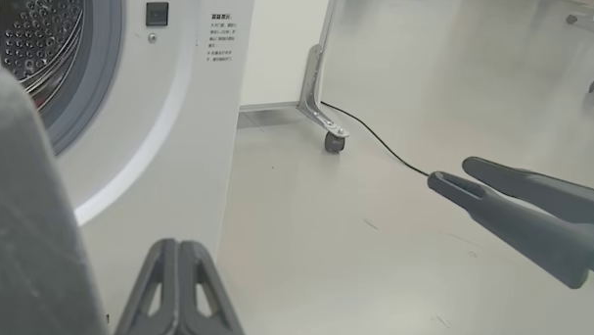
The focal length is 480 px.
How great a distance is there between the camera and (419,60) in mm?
2083

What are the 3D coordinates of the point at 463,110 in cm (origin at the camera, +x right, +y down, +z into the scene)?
(51.2, -18.2, 170.4)

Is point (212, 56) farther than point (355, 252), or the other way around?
point (355, 252)

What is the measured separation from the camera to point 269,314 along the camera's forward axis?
0.748m

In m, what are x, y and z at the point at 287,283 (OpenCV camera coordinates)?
(-0.017, 0.192, 0.817)

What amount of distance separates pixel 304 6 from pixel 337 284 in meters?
0.681

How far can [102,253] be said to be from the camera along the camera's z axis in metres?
0.499

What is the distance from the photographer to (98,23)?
0.384 m

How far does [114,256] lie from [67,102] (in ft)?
0.627

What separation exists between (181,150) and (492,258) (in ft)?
2.407

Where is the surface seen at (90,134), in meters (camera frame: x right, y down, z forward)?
(-0.198, -0.032, 0.438)

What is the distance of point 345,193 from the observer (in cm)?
110.7

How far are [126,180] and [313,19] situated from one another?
2.879 feet

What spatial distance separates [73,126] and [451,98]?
153.0 centimetres

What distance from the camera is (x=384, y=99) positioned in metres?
1.661

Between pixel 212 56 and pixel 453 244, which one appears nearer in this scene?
pixel 212 56

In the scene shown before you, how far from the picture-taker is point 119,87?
0.430 metres

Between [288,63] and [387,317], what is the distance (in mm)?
701

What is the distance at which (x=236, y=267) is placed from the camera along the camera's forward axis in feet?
2.688

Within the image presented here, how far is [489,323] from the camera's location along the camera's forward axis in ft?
2.797
